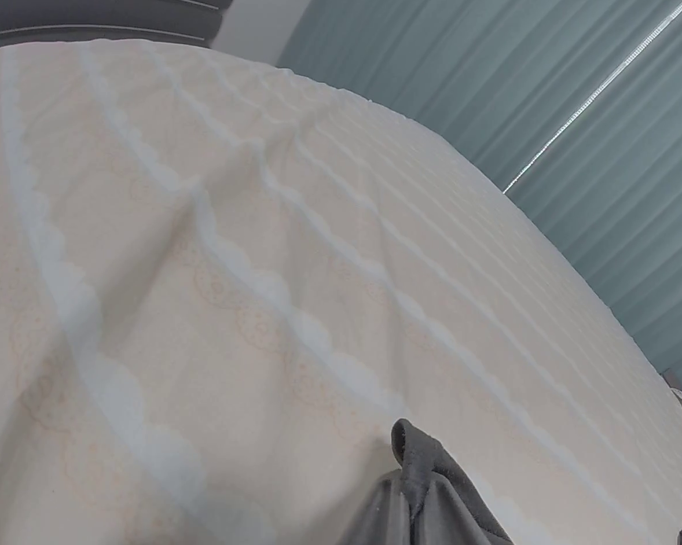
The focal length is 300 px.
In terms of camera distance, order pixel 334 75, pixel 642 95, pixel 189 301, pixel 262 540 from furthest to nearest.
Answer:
1. pixel 334 75
2. pixel 642 95
3. pixel 189 301
4. pixel 262 540

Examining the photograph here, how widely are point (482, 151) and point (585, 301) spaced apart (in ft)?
3.08

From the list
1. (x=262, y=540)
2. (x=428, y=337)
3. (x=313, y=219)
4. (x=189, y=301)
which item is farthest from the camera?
(x=313, y=219)

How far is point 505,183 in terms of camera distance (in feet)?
4.04

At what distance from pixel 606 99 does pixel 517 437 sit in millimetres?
1467

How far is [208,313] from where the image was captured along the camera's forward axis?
0.400 ft

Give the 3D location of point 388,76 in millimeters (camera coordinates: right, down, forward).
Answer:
(201, -1023, 1436)

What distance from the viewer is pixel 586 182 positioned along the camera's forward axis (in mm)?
1009

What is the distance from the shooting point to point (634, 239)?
0.93 meters

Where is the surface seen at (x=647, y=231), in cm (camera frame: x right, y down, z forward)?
(129.6, -24.5, 88.5)

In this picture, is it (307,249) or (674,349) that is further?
(674,349)

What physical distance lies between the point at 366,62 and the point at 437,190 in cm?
145.9

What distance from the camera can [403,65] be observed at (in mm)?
1370

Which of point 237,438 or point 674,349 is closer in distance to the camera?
point 237,438

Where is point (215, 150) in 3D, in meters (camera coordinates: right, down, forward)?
(-0.093, -0.089, 0.214)

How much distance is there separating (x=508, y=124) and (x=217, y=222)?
1414 millimetres

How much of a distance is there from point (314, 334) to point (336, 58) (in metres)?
1.93

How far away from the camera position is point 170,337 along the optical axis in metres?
0.11

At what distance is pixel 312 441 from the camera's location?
102 millimetres

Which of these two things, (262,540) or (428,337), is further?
(428,337)

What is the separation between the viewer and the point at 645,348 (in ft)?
3.22

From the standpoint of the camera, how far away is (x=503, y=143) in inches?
46.69

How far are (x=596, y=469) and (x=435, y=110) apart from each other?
1538 mm
